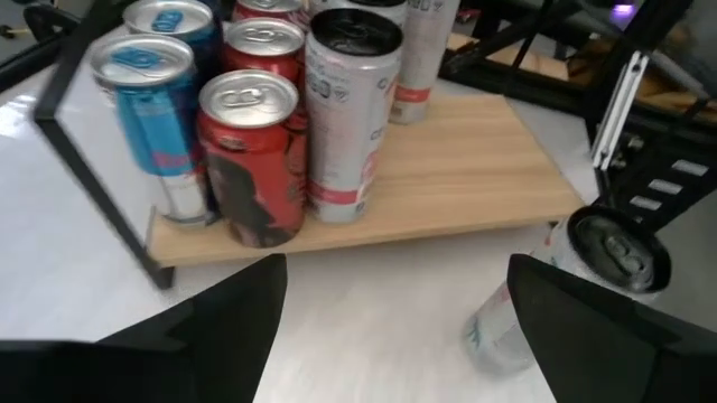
Need depth of the spot at (253, 212) from the camera. Measure in centimeters.
24.3 centimetres or so.
How much distance separates the camera from the spot at (119, 327)? Measure in centimeters.
Looks like 27.9 centimetres.
please estimate depth for the spot at (203, 170)
Measure in centimeters.
About 25.1 centimetres.
I want to know how far the spot at (122, 176) is from the camera. Measure in centimeters.
Somewhere near 37.0 centimetres.
